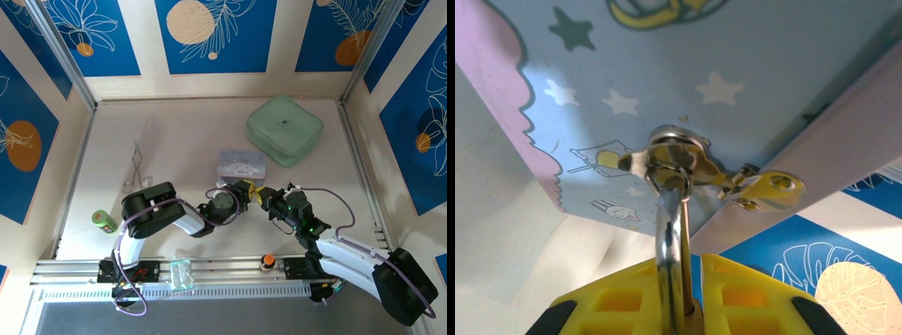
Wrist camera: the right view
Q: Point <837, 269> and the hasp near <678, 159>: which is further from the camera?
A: Point <837, 269>.
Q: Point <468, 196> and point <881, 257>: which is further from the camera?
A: Point <881, 257>.
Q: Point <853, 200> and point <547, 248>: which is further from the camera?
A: Point <853, 200>.
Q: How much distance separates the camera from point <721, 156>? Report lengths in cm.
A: 6 centimetres.
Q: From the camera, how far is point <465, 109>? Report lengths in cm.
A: 8 centimetres.
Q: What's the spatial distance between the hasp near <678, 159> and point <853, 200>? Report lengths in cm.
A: 78 centimetres.
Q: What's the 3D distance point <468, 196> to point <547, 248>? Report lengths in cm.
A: 11 centimetres.
